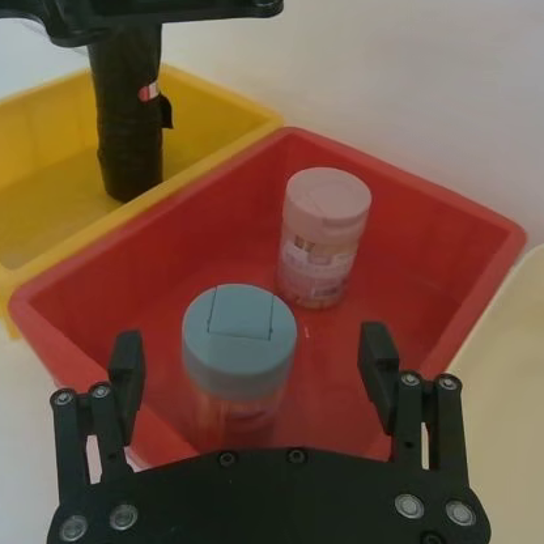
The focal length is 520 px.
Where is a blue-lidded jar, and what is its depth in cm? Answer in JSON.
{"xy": [238, 340], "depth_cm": 21.3}
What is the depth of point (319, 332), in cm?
32.0
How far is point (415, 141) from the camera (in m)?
0.398
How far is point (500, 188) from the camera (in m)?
0.372
